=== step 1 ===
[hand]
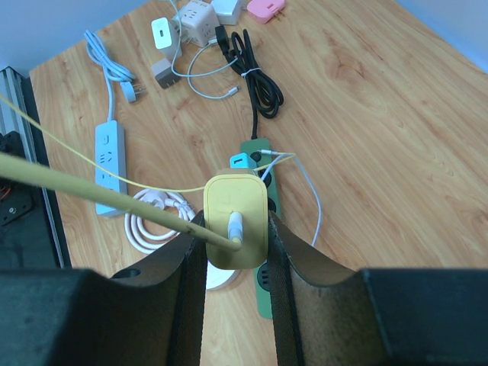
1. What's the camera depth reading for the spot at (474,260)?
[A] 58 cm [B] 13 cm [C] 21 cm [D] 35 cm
[D]
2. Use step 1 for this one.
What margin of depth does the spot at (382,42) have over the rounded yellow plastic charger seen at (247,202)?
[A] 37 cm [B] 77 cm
[A]
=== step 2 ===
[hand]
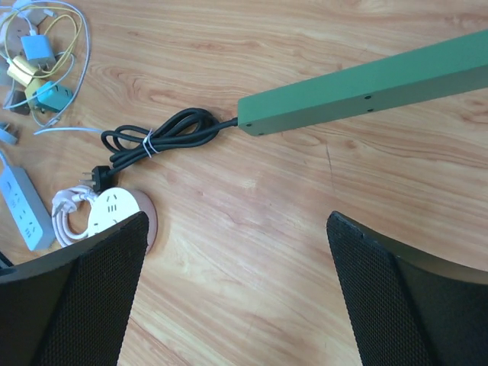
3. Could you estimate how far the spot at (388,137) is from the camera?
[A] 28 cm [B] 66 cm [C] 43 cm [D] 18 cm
[A]
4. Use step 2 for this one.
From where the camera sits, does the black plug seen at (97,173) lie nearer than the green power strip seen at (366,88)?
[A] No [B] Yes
[A]
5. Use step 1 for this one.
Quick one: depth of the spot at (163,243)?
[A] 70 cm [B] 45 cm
[B]
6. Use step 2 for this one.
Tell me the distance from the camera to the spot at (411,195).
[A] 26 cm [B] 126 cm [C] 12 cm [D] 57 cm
[A]
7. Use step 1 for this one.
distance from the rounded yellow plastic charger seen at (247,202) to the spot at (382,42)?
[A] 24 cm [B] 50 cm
[B]
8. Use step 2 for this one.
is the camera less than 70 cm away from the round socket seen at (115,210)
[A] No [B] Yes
[B]
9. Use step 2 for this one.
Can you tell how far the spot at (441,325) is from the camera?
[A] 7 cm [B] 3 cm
[A]
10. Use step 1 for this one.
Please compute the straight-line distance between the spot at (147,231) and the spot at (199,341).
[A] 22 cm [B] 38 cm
[B]
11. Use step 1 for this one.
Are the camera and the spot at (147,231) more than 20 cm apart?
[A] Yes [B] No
[A]
